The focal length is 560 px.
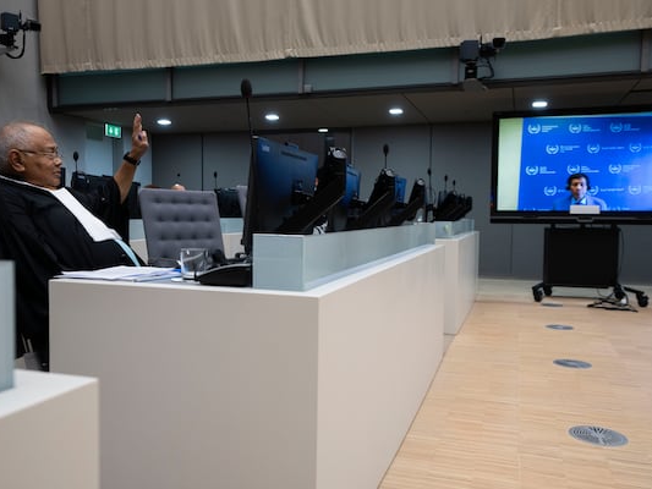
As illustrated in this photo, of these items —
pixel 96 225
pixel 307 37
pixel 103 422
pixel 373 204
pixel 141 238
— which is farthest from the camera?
pixel 307 37

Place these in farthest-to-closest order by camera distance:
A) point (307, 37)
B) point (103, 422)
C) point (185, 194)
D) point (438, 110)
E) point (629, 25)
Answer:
1. point (438, 110)
2. point (307, 37)
3. point (629, 25)
4. point (185, 194)
5. point (103, 422)

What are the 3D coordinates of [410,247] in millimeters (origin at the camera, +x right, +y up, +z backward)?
(452, -16, -2971)

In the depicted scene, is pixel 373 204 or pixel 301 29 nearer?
pixel 373 204

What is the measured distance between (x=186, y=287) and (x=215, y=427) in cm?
34

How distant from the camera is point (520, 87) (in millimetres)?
5660

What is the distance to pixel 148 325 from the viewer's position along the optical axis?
1.40m

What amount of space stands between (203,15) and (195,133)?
3.40m

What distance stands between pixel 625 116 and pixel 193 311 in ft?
17.4

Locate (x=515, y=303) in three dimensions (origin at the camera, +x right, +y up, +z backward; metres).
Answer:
(1.93, -0.60, -5.63)

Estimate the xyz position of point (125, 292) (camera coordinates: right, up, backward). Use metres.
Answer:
(-0.51, -0.12, -1.42)

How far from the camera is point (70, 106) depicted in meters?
7.15

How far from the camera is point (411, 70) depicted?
5833 millimetres

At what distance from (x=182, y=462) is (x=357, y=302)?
0.59m

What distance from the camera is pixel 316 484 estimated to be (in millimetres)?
1244

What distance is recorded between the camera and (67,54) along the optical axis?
685cm

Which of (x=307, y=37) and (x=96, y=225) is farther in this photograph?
(x=307, y=37)

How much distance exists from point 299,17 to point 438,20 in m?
1.47

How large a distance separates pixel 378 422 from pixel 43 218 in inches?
53.4

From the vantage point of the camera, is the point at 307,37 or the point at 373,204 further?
the point at 307,37

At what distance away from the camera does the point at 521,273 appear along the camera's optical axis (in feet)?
25.6

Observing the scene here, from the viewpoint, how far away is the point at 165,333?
137cm

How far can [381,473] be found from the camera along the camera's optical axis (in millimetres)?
1865
